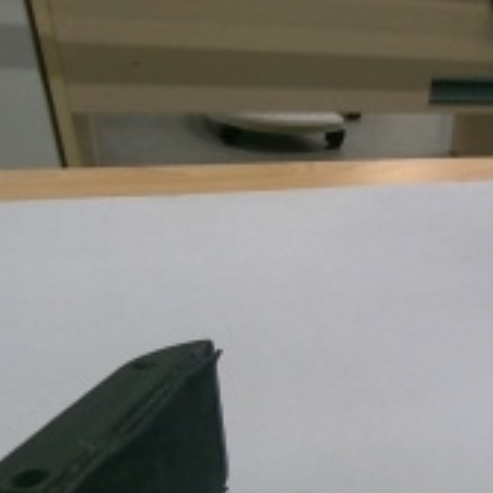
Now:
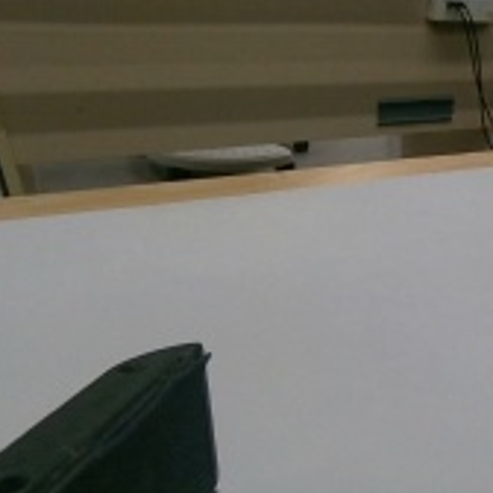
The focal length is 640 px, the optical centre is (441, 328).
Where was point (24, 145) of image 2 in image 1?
[81, 94]
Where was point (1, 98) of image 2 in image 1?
[61, 46]
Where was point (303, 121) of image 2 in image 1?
[355, 93]
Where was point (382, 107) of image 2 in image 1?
[436, 84]
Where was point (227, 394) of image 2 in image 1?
hidden
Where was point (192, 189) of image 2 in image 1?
[221, 173]
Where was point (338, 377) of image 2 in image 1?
[328, 406]
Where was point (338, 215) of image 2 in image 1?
[360, 220]
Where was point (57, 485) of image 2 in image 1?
on the gripper
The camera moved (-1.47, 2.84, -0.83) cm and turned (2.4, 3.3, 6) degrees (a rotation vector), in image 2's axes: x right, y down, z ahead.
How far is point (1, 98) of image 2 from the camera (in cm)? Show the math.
Match in image 1: (61, 46)
Lens distortion: too large to triangulate
Estimated depth: about 119.4 cm
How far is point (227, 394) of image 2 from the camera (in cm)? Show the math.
Match in image 1: hidden, so can't triangulate
Estimated depth: about 25.3 cm
